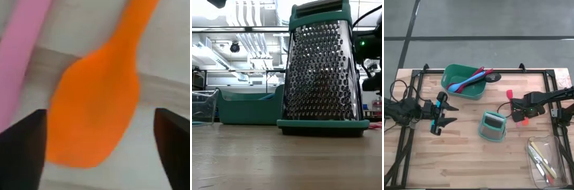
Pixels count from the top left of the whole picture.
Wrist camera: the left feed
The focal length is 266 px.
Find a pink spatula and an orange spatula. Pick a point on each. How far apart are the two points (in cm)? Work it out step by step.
Pink spatula: at (18, 55), depth ≈ 11.2 cm
Orange spatula: at (103, 99), depth ≈ 12.1 cm
Offset across the image ≈ 4.1 cm
Depth offset = 12.1 − 11.2 = 0.9 cm
Distance = √(offset across the image² + depth offset²) = √(4.1² + 0.9²) = 4.2 cm
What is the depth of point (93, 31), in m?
0.111
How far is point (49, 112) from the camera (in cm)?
12.2
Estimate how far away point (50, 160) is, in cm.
13.2
